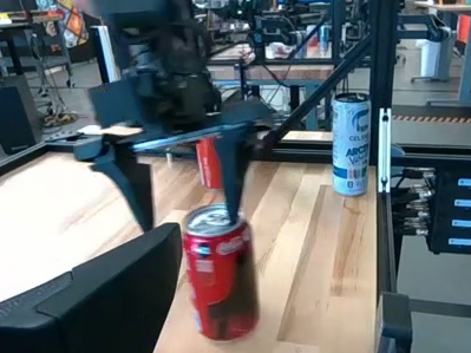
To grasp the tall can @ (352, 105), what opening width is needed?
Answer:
Around 5.4 cm.
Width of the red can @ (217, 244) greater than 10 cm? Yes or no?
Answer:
No.
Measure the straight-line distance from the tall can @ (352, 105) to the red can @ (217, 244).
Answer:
Around 32.3 cm.
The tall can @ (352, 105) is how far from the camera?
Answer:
Around 56.1 cm.
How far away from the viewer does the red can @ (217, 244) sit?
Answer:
Around 32.5 cm.
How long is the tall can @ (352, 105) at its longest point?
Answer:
Around 16.1 cm.
